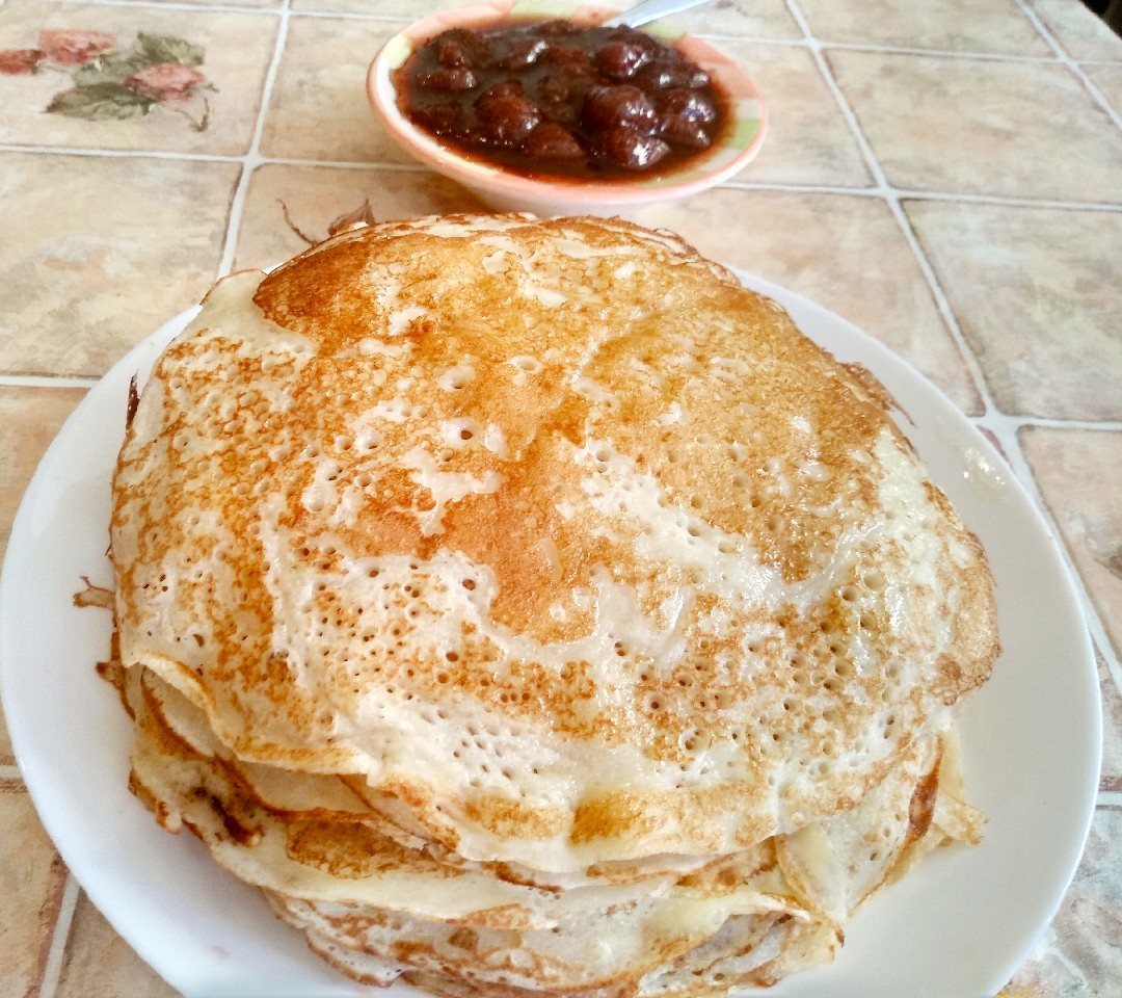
The golden brown pancake @ (535, 579) appears at a camera distance of 12.6 in.
In the comparison between pixel (497, 393) and pixel (48, 304), the closer to the camera is pixel (497, 393).
The golden brown pancake @ (535, 579) lies at a distance from pixel (383, 618) of about 1.4 in.
